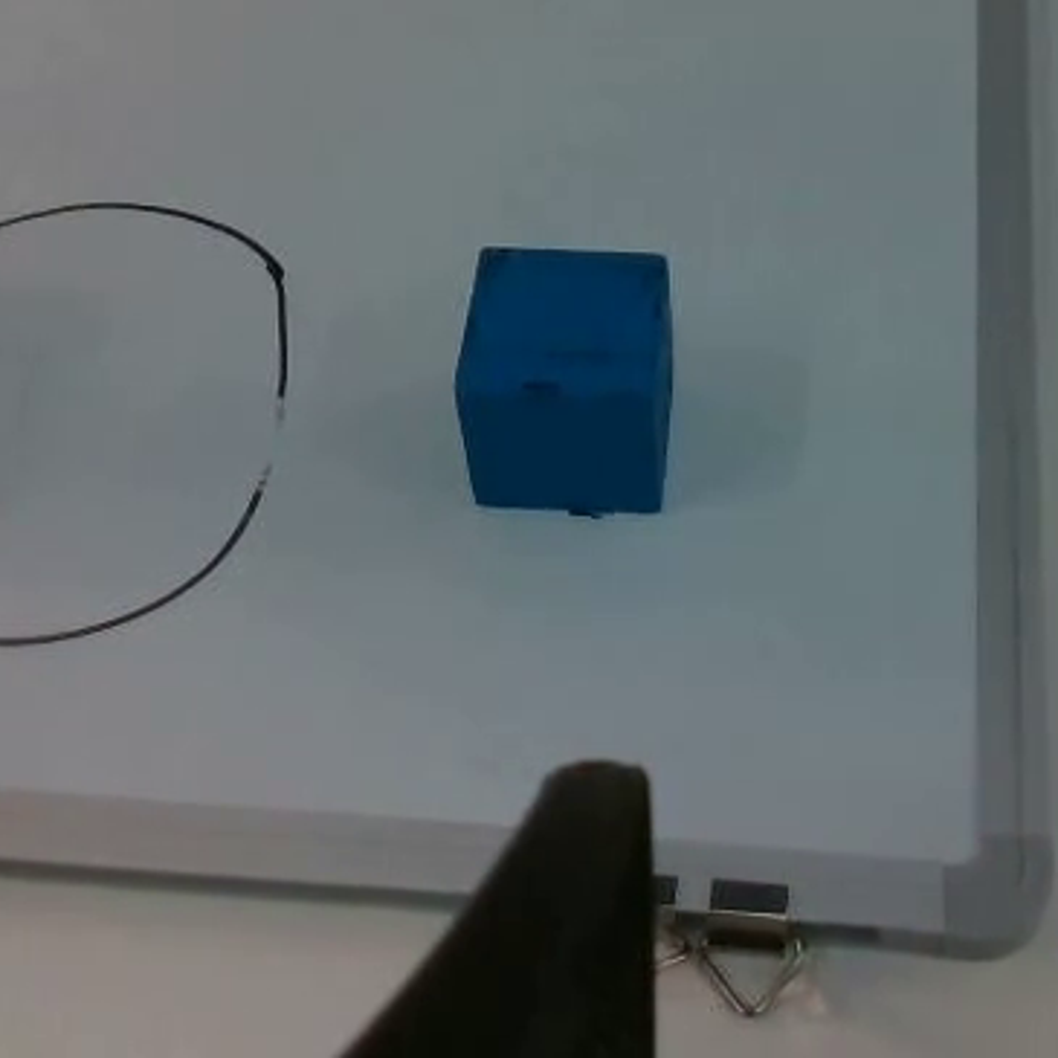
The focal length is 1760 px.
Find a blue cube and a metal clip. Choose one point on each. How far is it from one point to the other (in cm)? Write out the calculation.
Blue cube: at (566, 381), depth ≈ 42.6 cm
Metal clip: at (743, 940), depth ≈ 39.7 cm
Offset across the image ≈ 13.3 cm
Depth offset = 42.6 - 39.7 = 2.9 cm
Distance = √(offset across the image² + depth offset²) = √(13.3² + 2.9²) = 13.6 cm
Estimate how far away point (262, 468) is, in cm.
47.8
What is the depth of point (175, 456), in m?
0.48
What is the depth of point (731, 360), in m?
0.50
